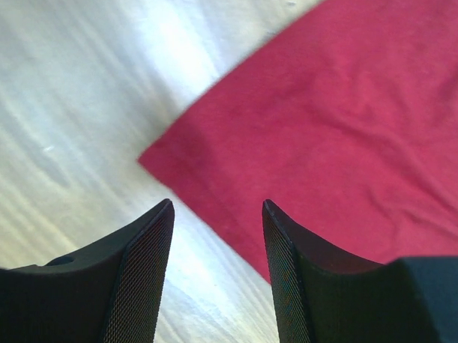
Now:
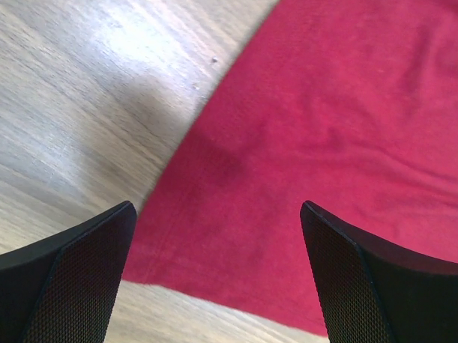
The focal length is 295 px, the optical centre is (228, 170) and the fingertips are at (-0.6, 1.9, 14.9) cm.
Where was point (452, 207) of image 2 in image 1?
[454, 224]
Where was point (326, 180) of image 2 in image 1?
[349, 152]
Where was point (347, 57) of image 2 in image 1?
[401, 47]
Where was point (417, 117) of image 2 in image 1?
[445, 127]
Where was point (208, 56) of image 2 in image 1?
out of view
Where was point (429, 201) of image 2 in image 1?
[434, 210]
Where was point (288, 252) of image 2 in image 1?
[295, 209]
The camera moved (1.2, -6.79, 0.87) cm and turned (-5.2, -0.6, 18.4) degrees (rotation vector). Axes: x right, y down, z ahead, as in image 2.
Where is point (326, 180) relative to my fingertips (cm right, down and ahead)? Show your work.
Match in image 1: (349, 152)
Lens distortion: small
Corrected for the turn = (349, 152) rotated by (5.2, 0.6, -18.4) degrees = (338, 87)
Disparity in y = 87 − 180 = -93 px
Pixels from centre = 87 − 170 = -83 px
Depth = (focal length × move down − pixels from centre × move ahead) / disparity = (295 × (-6.79) − (-83) × 0.87) / (-93) = (-2003.05 − (-72.21)) / (-93) = -1930.84 / (-93) = 20.8 cm
Right of the camera = (x − centre x) × depth / focal length = (326 − 228) × 20.8 / 295 = 6.9 cm
Down from the camera = (y − centre y) × depth / focal length = (180 − 170) × 20.8 / 295 = 0.7 cm
Offset = (right, down, depth) − fingertips = (6.9, 0.7, 20.8) − (-0.6, 1.9, 14.9) = (7.5, -1.2, 5.9) cm
Would the fingertips close on that exact spot? no
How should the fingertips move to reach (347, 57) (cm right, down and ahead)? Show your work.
Match in image 1: (401, 47)
Lens distortion: small
Corrected for the turn = (401, 47) rotated by (5.2, 0.6, -18.4) degrees = (359, -39)
Disparity in y = -39 − 57 = -96 px
Pixels from centre = -39 − 170 = -209 px
Depth = (focal length × move down − pixels from centre × move ahead) / disparity = (295 × (-6.79) − (-209) × 0.87) / (-96) = (-2003.05 − (-181.83)) / (-96) = -1821.22 / (-96) = 19.0 cm
Right of the camera ≈ 7.8 cm
Down from the camera ≈ -7.4 cm
Offset = (right, down, depth) − fingertips = (7.8, -7.4, 19.0) − (-0.6, 1.9, 14.9) = (8.4, -9.3, 4.1) cm
Would the fingertips close on that exact spot? no
